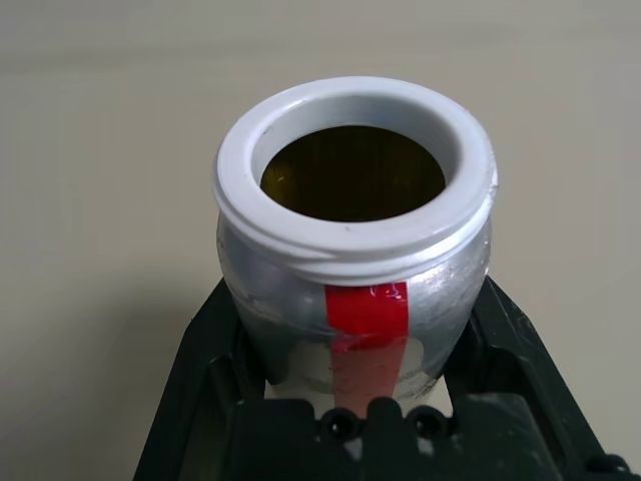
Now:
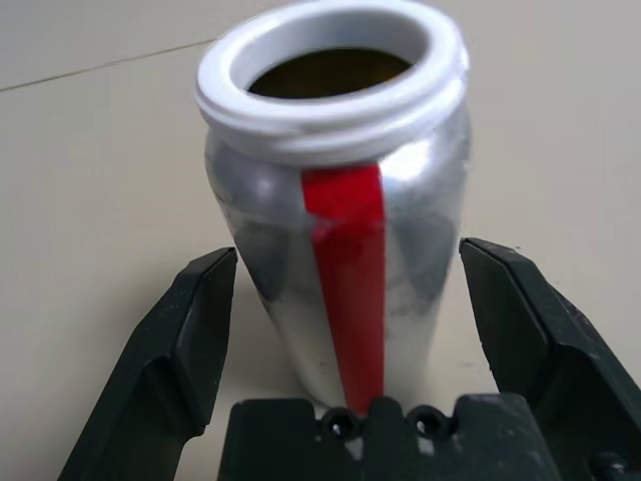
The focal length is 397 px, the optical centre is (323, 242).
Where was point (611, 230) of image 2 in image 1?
[616, 336]
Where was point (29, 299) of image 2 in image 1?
[24, 303]
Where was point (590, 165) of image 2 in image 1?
[607, 257]
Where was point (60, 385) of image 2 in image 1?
[46, 408]
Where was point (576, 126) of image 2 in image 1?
[600, 209]
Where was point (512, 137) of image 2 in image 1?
[534, 210]
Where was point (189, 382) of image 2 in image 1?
on the gripper
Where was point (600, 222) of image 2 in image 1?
[607, 325]
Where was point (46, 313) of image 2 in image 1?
[40, 322]
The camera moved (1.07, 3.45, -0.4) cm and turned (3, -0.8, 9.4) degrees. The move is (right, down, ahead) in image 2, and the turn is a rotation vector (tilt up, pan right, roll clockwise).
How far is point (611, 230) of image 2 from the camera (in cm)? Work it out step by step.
In image 1: (616, 336)
Lens distortion: small
Corrected for the turn = (616, 336) rotated by (-3, 0.8, -9.4) degrees = (641, 308)
Shift in y = 308 - 230 = 78 px
Pixels from centre = 308 - 242 = 66 px
Depth = (focal length * move down - pixels from centre * move ahead) / shift = (397 * 3.45 - 66 * (-0.4)) / 78 = (1369.65 - (-26.4)) / 78 = 1396.05 / 78 = 17.9 cm
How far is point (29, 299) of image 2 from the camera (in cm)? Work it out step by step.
In image 1: (24, 303)
Lens distortion: small
Corrected for the turn = (24, 303) rotated by (-3, 0.8, -9.4) degrees = (45, 372)
Shift in y = 372 - 299 = 73 px
Pixels from centre = 372 - 242 = 130 px
Depth = (focal length * move down - pixels from centre * move ahead) / shift = (397 * 3.45 - 130 * (-0.4)) / 73 = (1369.65 - (-52)) / 73 = 1421.65 / 73 = 19.5 cm
